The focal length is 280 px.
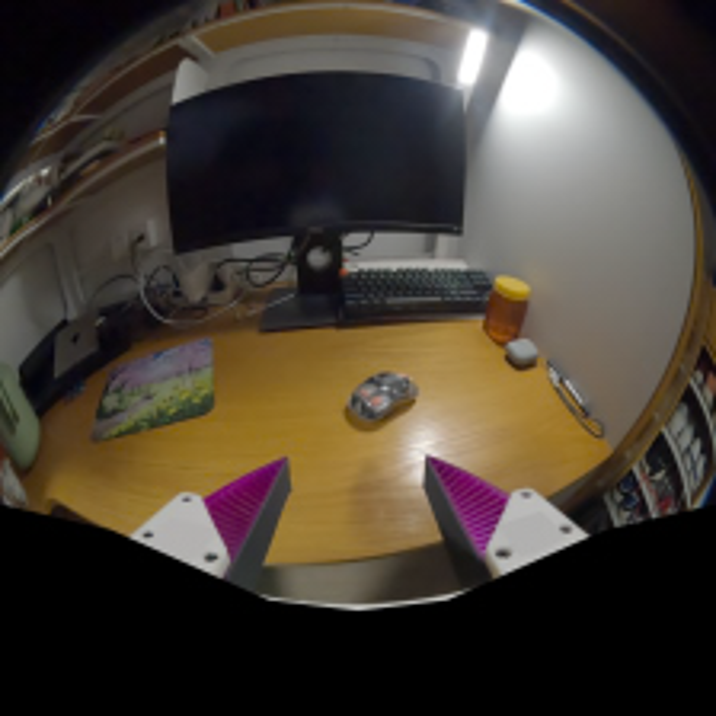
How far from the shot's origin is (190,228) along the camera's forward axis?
400mm

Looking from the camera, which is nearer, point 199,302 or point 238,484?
point 238,484

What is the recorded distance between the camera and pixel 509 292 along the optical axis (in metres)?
0.452

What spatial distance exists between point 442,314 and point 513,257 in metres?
0.212

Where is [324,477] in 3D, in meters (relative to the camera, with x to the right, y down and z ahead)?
(-0.038, 0.135, 0.291)

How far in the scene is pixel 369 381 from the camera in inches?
14.78

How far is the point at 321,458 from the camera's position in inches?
12.26

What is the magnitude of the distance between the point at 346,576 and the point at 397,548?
815mm

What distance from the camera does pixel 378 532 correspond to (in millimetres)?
238

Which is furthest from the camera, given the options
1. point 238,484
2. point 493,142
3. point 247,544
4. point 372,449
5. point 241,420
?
point 493,142

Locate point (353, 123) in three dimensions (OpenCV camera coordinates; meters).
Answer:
(-0.009, -0.399, 0.349)

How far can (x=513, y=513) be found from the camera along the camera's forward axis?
8.3cm

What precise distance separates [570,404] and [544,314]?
0.185 meters

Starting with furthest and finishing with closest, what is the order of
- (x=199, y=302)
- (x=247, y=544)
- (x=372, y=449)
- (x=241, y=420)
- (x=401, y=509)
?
(x=199, y=302) → (x=241, y=420) → (x=372, y=449) → (x=401, y=509) → (x=247, y=544)

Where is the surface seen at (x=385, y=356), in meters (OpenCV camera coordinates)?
(0.045, -0.001, 0.470)

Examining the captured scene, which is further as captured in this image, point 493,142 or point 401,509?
point 493,142

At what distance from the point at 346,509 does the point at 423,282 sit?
47.2 centimetres

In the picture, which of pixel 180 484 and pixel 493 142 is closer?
pixel 180 484

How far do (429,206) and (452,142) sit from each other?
0.488 feet

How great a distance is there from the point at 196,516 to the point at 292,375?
352mm

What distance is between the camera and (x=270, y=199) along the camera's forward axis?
408mm

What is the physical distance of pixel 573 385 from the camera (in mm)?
387

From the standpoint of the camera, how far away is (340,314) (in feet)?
1.796
